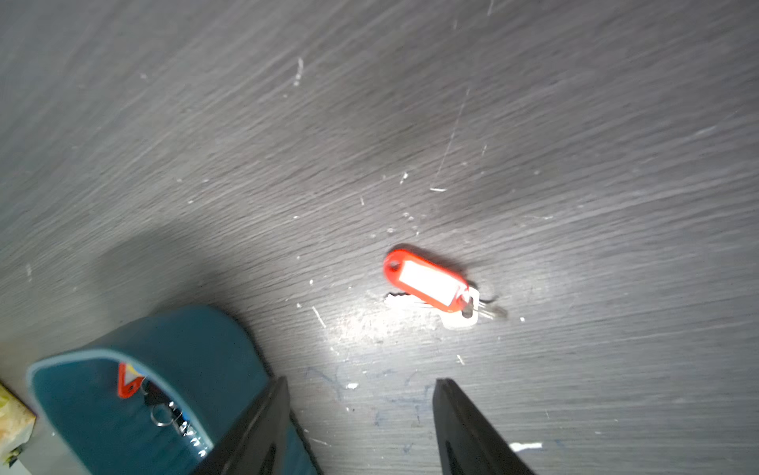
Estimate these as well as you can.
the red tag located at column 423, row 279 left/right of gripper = Right
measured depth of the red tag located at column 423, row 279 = 15 centimeters
